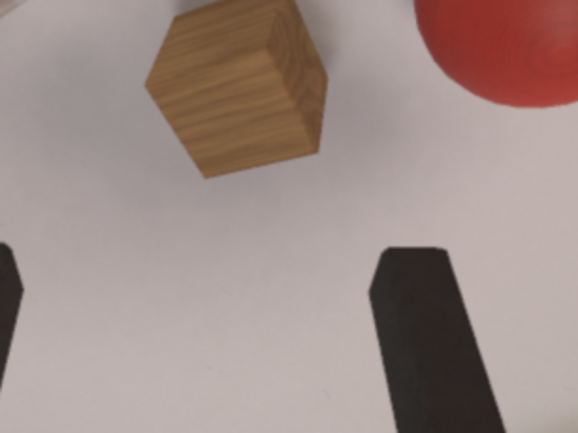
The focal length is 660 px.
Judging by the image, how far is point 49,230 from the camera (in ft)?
0.676

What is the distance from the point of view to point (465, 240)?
7.34 inches

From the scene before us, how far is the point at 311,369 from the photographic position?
9.77 inches

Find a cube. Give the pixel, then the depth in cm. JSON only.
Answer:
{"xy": [241, 81], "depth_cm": 12.3}

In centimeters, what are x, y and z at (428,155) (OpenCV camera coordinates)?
(3.4, -1.5, 16.6)

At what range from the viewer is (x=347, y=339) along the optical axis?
0.755 feet

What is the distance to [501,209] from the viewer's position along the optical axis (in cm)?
17.6

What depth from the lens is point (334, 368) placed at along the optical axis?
9.64 inches

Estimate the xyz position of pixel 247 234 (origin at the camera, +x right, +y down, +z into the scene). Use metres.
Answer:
(-0.012, 0.005, 0.196)

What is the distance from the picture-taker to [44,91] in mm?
163

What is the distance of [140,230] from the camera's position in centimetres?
20.0
